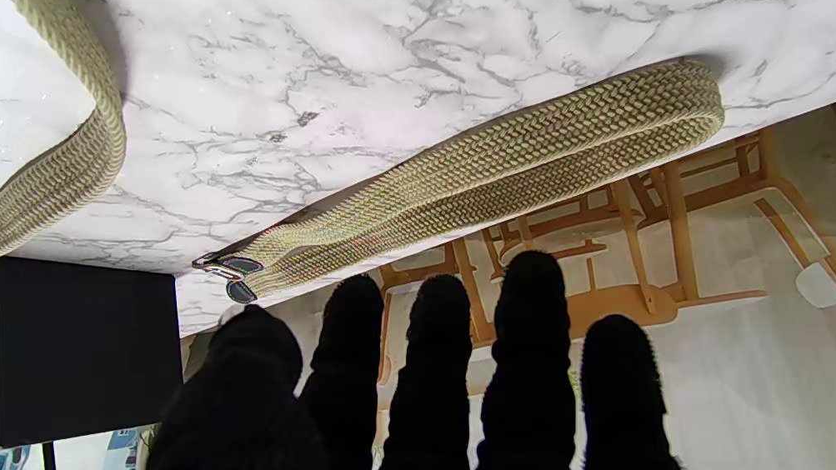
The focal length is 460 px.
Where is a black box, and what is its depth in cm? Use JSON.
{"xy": [60, 338], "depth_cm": 36.9}
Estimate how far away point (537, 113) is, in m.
0.269
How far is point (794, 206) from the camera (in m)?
0.522
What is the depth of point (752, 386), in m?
0.502
